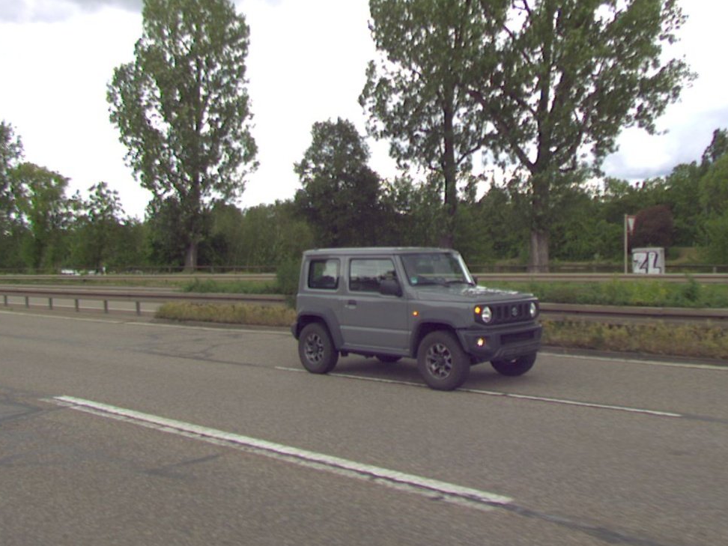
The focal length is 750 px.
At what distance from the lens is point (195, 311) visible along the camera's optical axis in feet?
62.1

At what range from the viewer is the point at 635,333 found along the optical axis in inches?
454

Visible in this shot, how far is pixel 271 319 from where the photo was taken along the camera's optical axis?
11006 millimetres

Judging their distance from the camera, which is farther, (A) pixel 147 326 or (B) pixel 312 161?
(B) pixel 312 161

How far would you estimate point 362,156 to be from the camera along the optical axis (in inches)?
1956

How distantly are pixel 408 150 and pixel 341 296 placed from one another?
123 feet

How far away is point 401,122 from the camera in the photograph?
141ft

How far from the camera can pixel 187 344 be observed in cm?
1351

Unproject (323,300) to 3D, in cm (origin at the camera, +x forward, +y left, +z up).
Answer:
(1004, 54, -36)

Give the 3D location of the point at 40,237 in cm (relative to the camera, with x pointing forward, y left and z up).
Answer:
(8052, 3435, 365)

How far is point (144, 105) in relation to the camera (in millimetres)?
54957

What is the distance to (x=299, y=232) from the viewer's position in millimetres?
61125

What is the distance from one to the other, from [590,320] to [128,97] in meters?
49.9

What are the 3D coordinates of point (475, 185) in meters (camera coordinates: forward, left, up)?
(44.02, -6.57, 5.05)

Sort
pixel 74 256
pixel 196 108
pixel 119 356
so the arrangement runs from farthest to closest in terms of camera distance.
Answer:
pixel 74 256
pixel 196 108
pixel 119 356

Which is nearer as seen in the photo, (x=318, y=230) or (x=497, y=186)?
(x=497, y=186)

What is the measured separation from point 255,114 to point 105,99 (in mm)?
11839

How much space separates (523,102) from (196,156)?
1094 inches

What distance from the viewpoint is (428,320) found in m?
10.2

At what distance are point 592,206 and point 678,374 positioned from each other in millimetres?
29378

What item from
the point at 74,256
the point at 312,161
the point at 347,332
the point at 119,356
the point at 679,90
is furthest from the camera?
the point at 74,256

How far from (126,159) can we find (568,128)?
3735 cm

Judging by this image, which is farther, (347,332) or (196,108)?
(196,108)
